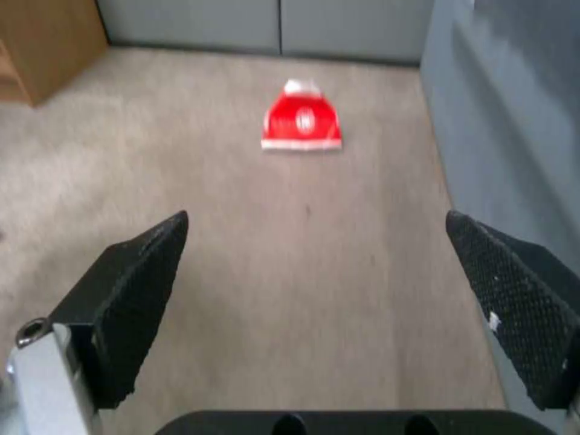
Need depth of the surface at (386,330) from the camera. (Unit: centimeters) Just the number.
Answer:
38.6
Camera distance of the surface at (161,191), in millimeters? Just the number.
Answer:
564
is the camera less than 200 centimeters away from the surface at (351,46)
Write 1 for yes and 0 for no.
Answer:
1
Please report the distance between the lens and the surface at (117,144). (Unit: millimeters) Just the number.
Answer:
654
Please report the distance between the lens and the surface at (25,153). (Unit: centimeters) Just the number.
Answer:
62.7
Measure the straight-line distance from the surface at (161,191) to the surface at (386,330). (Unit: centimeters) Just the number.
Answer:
44.3
